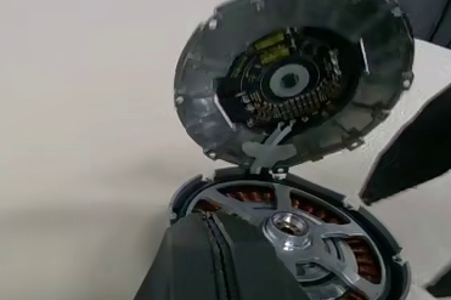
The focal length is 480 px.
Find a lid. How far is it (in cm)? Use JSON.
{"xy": [297, 66], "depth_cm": 16.1}
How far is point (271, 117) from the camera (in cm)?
17.8
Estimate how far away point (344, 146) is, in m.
0.188
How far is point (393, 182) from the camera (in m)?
0.167
